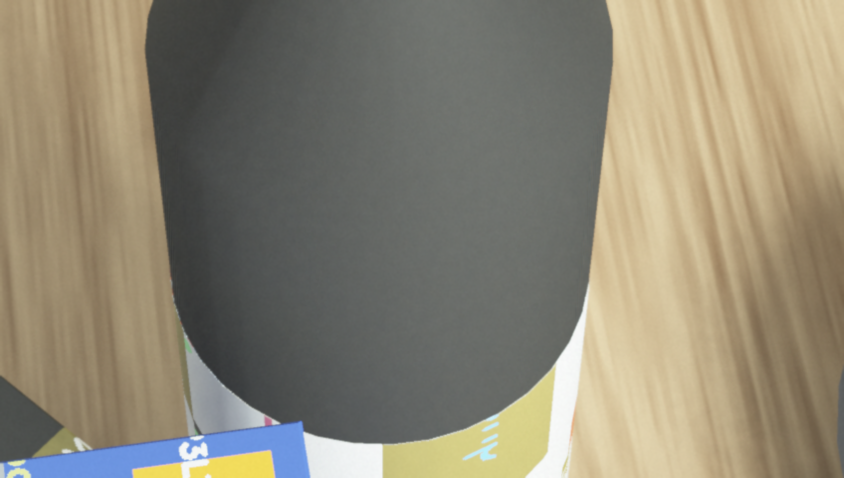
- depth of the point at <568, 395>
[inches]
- About 24.7 in.
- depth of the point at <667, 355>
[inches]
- About 30.8 in.
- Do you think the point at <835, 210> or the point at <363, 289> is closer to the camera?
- The point at <363, 289>.
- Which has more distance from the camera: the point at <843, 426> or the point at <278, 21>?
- The point at <843, 426>.
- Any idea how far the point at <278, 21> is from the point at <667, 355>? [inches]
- About 11.6 in.
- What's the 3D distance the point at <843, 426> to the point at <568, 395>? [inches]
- About 4.3 in.
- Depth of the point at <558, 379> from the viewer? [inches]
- About 24.0 in.
